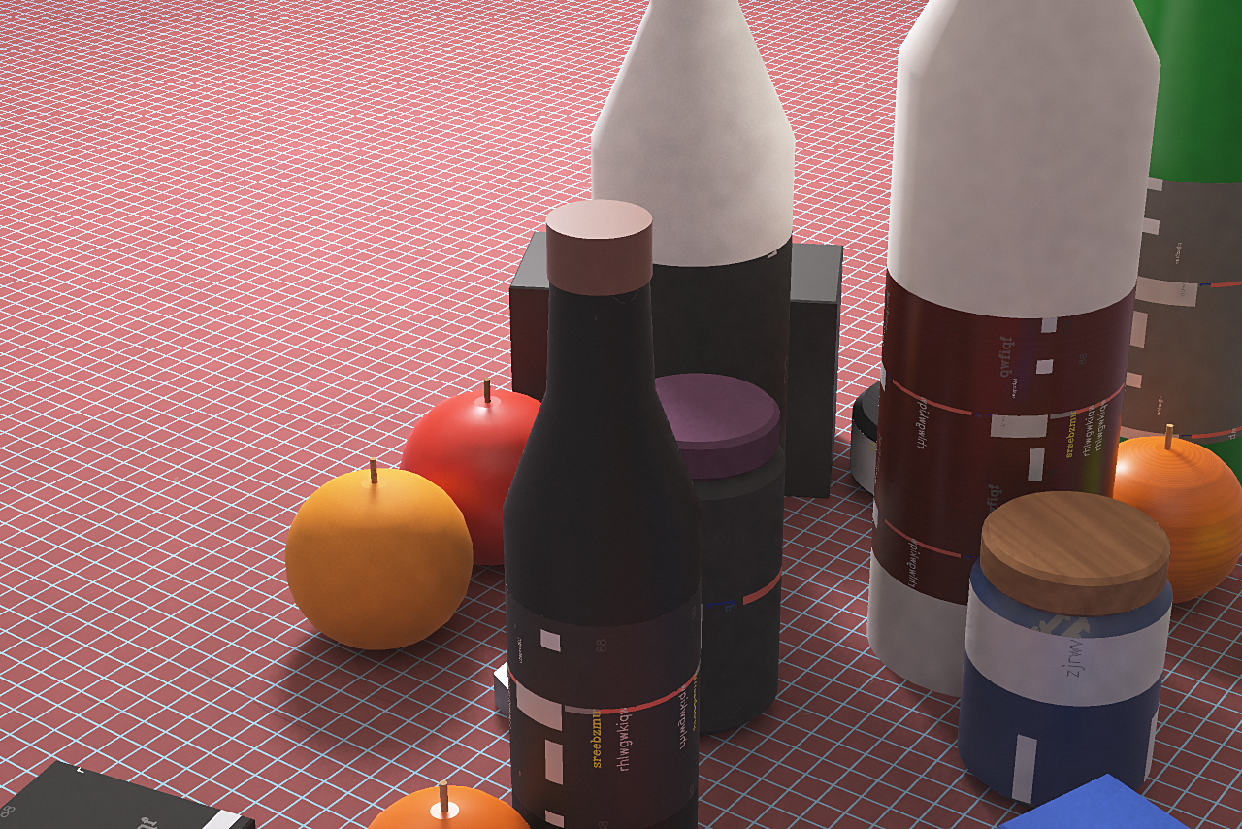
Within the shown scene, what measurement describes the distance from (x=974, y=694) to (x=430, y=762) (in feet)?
0.63

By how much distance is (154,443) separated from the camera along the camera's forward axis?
98.6 cm

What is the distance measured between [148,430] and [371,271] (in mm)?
205

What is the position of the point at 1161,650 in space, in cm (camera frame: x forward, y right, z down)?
(72.0, 18.1, 7.9)

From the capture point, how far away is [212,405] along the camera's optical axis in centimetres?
102.1

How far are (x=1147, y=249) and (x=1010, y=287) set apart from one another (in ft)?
0.53

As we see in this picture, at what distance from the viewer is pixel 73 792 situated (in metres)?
0.70

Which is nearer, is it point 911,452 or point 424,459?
point 911,452

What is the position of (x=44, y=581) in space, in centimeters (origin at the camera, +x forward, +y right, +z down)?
(87.7, -23.5, 6.8)

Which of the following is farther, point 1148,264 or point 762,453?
point 1148,264

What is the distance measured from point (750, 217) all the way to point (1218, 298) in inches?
8.32

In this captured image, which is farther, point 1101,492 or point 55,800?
point 1101,492

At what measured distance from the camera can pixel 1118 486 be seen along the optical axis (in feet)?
2.73

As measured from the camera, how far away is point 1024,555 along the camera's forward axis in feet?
2.32

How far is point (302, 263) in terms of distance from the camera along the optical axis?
117.5cm

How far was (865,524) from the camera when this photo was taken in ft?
3.00

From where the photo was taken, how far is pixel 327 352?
3.518 ft
